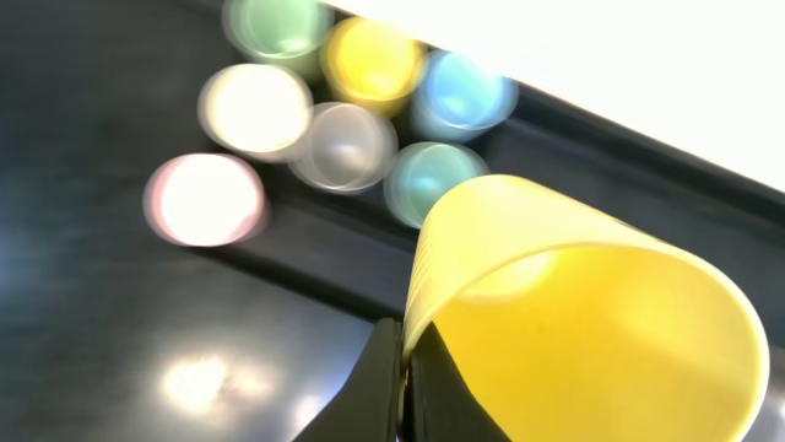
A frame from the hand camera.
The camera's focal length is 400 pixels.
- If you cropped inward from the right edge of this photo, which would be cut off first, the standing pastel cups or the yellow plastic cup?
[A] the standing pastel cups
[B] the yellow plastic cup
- [B] the yellow plastic cup
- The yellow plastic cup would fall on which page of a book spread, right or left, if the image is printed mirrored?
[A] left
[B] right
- [A] left
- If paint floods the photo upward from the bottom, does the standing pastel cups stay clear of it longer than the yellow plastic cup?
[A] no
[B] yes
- [B] yes
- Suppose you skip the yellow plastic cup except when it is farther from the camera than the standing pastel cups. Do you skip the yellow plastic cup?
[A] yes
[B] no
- [A] yes
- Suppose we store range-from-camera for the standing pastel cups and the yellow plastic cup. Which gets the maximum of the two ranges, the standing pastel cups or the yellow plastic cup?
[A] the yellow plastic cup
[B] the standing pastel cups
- [B] the standing pastel cups
